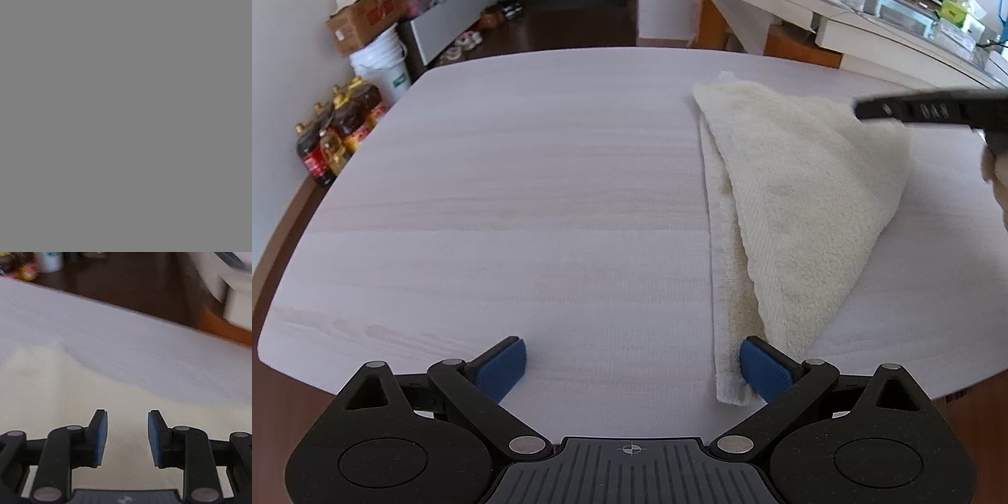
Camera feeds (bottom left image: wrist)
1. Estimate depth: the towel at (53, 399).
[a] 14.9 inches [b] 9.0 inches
b
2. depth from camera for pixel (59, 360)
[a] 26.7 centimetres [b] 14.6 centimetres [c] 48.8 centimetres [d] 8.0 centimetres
a
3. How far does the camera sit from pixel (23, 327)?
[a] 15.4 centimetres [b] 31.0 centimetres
b
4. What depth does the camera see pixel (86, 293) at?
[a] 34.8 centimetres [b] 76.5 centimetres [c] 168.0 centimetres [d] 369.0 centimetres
c
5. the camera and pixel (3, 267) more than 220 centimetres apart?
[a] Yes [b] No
b
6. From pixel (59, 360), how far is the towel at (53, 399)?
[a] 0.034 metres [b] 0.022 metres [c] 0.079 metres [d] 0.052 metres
d
